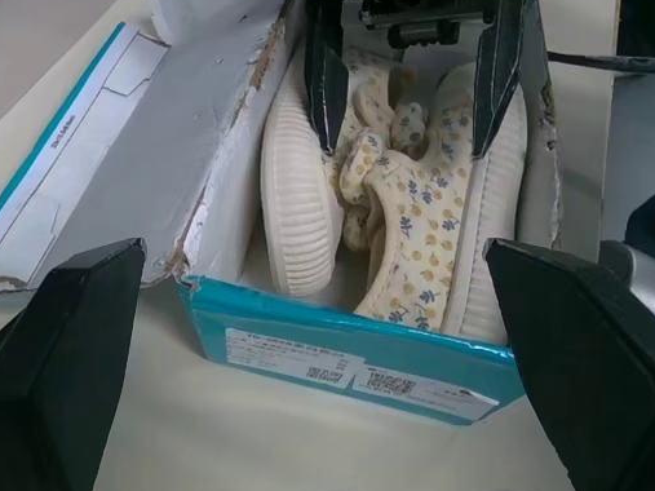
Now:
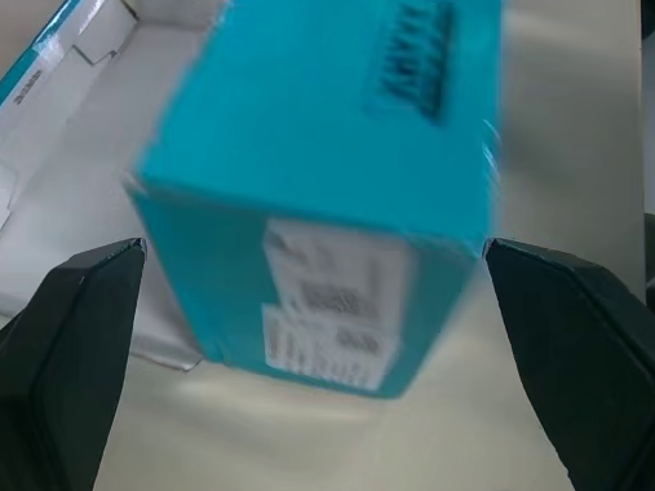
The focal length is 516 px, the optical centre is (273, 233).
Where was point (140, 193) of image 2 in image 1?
moved
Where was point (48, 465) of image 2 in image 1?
on the gripper
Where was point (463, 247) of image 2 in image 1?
moved
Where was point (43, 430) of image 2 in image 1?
on the gripper
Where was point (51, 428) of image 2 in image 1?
on the gripper
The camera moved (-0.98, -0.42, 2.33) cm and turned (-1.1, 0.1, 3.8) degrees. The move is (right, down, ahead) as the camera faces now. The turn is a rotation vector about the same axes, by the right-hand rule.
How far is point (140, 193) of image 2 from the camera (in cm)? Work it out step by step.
Match in image 1: it moved, so can't triangulate
Depth ~ 12.0 cm
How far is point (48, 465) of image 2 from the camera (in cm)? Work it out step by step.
Match in image 1: it moves with the camera, so can't triangulate
Depth ~ 6.5 cm
